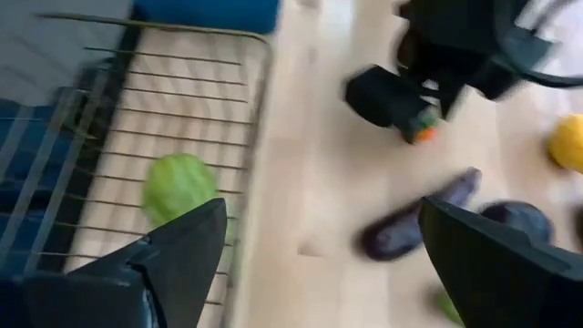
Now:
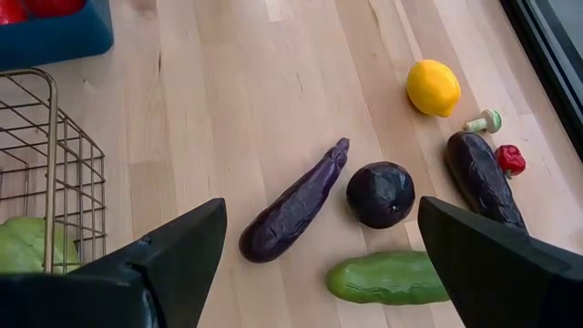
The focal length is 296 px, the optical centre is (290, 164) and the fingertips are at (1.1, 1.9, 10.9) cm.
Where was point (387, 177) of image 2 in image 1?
[525, 215]
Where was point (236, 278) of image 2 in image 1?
[346, 266]
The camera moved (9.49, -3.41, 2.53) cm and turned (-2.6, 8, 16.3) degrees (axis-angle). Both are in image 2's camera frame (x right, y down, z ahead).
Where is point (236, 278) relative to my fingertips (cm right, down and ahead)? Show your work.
Same point in image 1: (346, 266)
Lens distortion: small
With the camera's turn undone = (346, 266) rotated by (2.6, -8, -16.3) degrees = (328, 236)
Disparity in x = 328 - 236 = 92 px
Pixels from centre = 328 - 290 = 38 px
Depth = (focal length * move right - pixels from centre * move ahead) / disparity = (296 * 9.49 - 38 * 2.53) / 92 = (2809.04 - 96.14) / 92 = 2712.9 / 92 = 29.5 cm
Right of the camera = (x - centre x) * depth / focal length = (236 - 290) * 29.5 / 296 = -5.4 cm
Down from the camera = (y - centre y) * depth / focal length = (278 - 164) * 29.5 / 296 = 11.4 cm
Offset = (right, down, depth) - fingertips = (-5.4, 11.4, 29.5) - (1.1, 1.9, 10.9) = (-6.5, 9.5, 18.6) cm
Between the fingers? no
